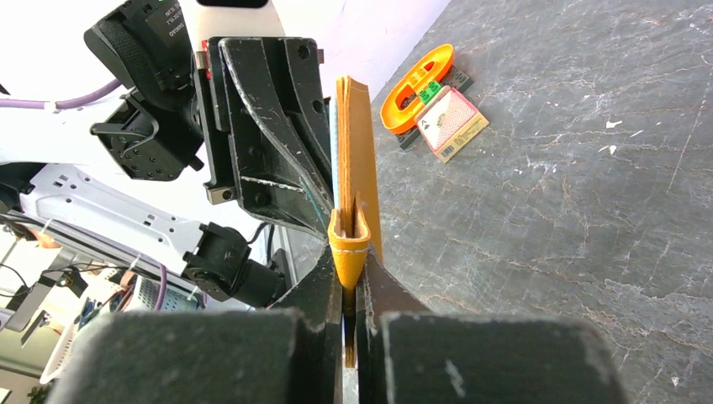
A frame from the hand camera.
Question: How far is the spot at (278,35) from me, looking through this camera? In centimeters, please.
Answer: around 21.5 centimeters

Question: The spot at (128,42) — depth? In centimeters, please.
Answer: around 24.4 centimeters

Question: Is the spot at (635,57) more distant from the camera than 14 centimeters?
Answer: yes

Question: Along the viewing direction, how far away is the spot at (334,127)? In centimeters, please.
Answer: around 11.5 centimeters

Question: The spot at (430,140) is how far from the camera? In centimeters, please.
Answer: around 42.8 centimeters

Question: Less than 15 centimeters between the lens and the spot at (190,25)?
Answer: no

